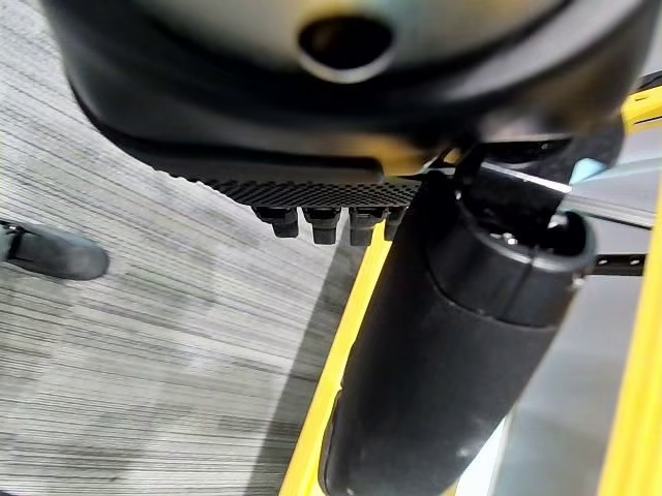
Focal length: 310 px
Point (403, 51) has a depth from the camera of 4.4 cm.
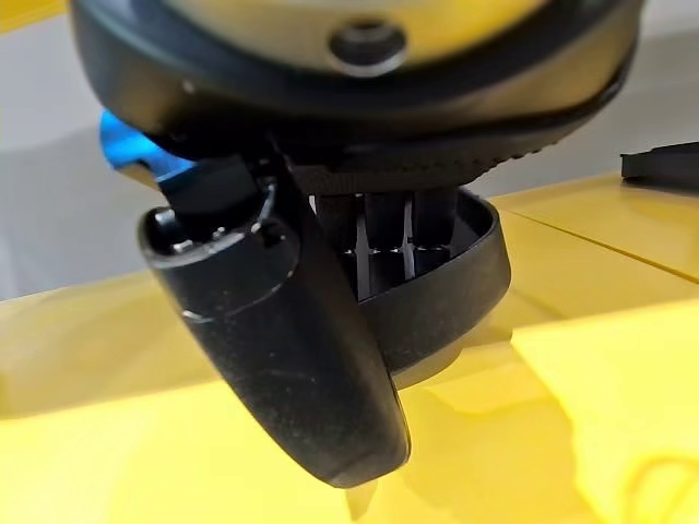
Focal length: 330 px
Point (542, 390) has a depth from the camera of 12.2 cm.
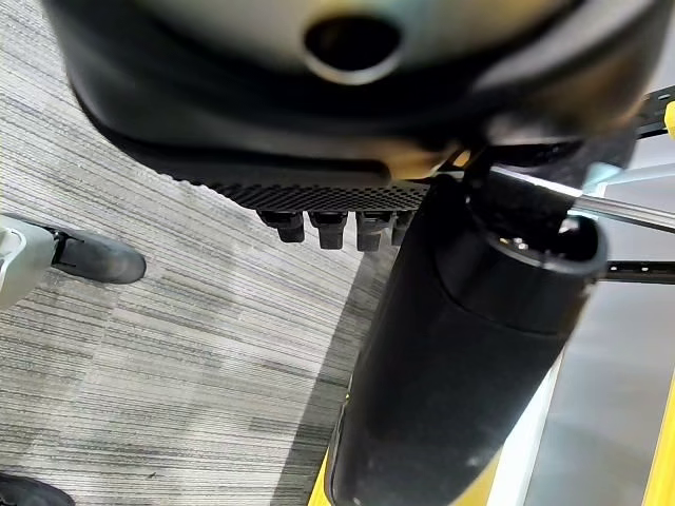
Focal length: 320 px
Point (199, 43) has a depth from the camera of 4.4 cm.
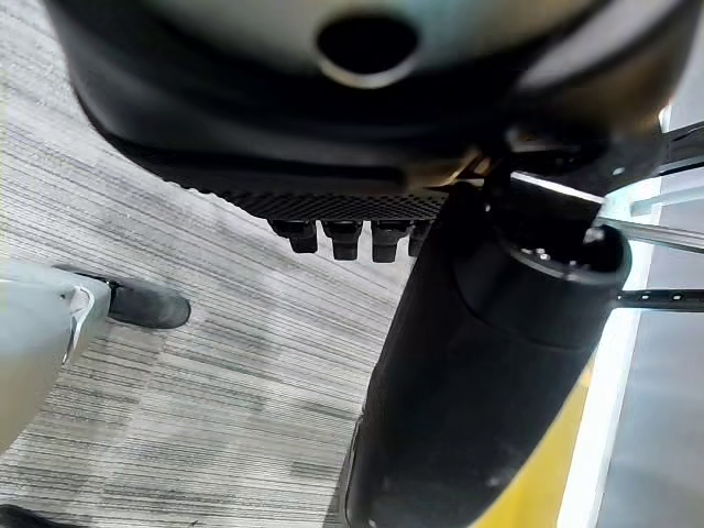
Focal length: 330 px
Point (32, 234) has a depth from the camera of 44.6 cm.
